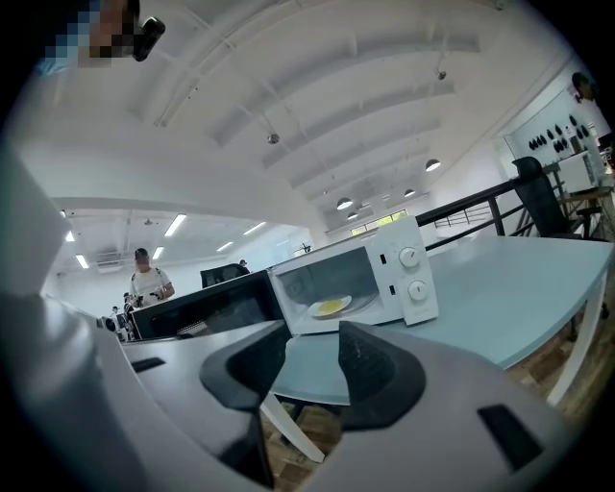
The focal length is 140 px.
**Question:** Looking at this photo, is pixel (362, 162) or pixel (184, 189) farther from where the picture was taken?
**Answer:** pixel (362, 162)

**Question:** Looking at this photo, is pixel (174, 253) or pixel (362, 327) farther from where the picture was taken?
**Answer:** pixel (174, 253)

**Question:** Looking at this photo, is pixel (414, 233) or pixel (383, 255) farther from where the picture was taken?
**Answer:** pixel (383, 255)

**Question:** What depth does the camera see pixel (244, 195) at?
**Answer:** 8.7 feet

